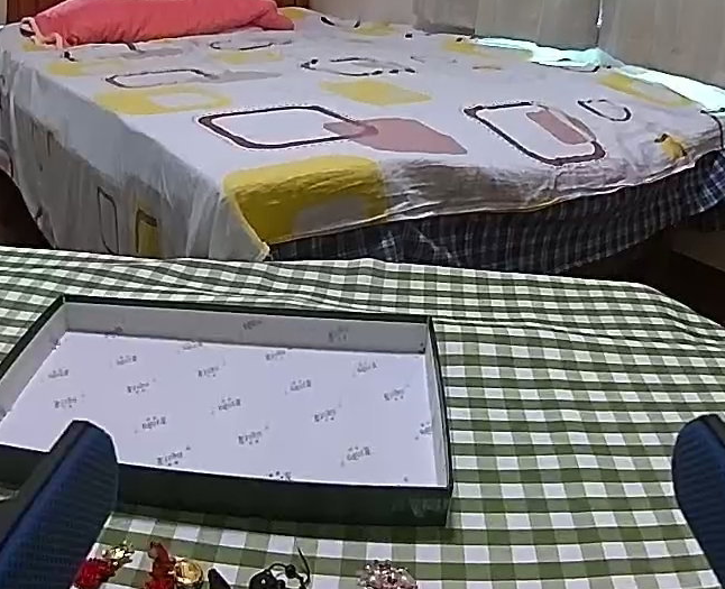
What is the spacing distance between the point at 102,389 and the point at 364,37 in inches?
73.22

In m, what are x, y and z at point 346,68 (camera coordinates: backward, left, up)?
(-1.536, 0.040, 0.521)

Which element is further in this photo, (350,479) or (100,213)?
(100,213)

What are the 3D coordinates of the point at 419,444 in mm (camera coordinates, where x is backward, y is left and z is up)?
(-470, -39, -105)

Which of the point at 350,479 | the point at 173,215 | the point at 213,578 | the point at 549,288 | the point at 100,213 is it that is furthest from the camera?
the point at 100,213

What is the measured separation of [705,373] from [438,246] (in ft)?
1.563

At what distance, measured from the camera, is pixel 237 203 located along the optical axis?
0.763 m

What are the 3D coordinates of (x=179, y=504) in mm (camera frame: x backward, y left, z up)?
(-399, 112, -130)

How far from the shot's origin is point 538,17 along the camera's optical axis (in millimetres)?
1895

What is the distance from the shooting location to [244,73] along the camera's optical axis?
141.1 cm

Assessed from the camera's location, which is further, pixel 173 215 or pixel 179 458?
pixel 173 215

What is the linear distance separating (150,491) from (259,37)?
1.931 metres

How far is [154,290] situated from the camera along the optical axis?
0.665m

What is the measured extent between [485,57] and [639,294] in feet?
4.197

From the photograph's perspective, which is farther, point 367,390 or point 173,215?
point 173,215

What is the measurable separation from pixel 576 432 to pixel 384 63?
1.351m

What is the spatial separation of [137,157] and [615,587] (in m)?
0.831

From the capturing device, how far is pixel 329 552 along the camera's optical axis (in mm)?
382

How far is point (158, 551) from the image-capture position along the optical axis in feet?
1.165

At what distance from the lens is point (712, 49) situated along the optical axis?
58.54 inches

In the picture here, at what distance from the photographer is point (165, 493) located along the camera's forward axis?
15.51 inches

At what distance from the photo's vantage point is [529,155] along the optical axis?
3.605 feet

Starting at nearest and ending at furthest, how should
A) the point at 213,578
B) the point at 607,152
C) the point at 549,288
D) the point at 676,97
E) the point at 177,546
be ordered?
the point at 213,578 → the point at 177,546 → the point at 549,288 → the point at 607,152 → the point at 676,97
